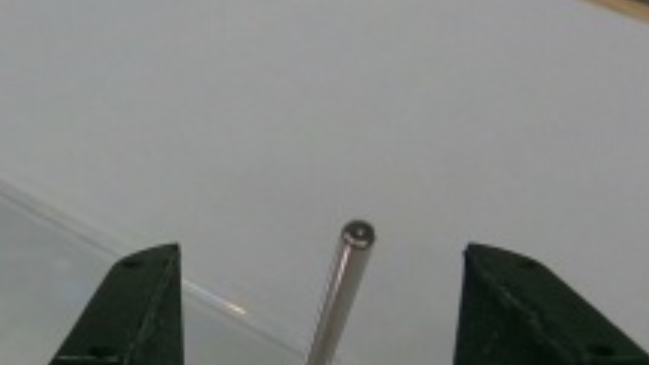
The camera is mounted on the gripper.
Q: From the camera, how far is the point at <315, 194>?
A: about 21.1 centimeters
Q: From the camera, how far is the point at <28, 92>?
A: about 22.5 centimeters
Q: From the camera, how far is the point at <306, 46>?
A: about 26.8 centimeters
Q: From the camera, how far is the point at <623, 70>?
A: about 29.1 centimeters
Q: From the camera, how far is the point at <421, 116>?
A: about 24.8 centimeters
